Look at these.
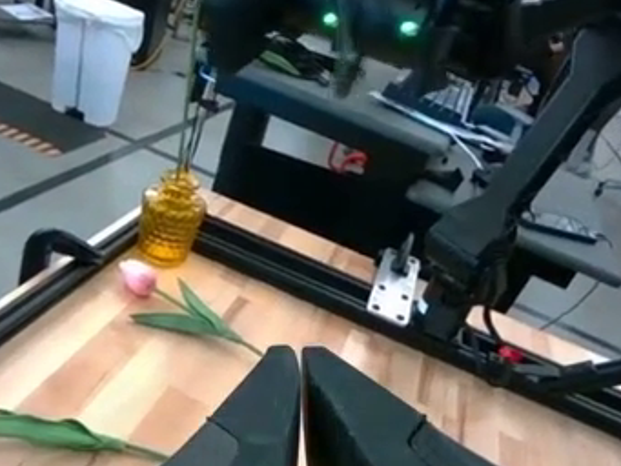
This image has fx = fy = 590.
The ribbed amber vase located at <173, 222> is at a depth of 65.9 centimeters.
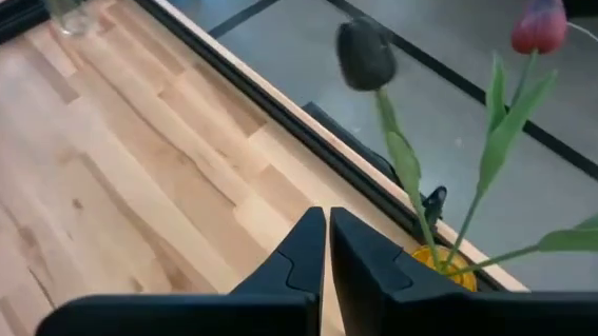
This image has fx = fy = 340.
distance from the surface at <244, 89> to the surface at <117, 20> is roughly 29.7 centimeters
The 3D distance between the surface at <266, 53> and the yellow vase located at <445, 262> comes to 156.8 centimeters.
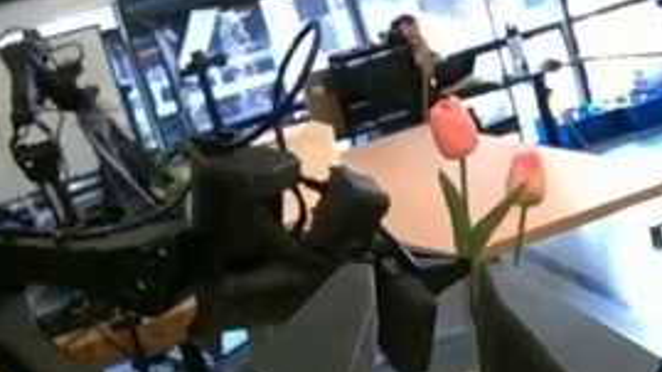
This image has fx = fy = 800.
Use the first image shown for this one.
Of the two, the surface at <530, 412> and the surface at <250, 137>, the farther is the surface at <250, 137>.
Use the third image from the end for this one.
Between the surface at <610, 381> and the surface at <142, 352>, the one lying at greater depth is the surface at <610, 381>.
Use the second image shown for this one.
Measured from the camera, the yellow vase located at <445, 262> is 31.7 centimeters away.
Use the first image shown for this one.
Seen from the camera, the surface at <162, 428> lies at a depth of 45.9 centimeters.
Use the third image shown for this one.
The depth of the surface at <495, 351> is 9.4 centimeters.
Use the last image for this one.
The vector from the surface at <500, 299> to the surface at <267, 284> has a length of 48.0 centimeters.
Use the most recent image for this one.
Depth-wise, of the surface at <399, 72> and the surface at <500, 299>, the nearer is the surface at <500, 299>.
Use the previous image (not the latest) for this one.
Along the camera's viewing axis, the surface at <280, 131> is 49.9 centimeters out.
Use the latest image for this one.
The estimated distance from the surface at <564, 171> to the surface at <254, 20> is 310.7 centimeters.
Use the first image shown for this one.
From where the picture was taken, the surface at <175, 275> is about 65.8 centimeters away.
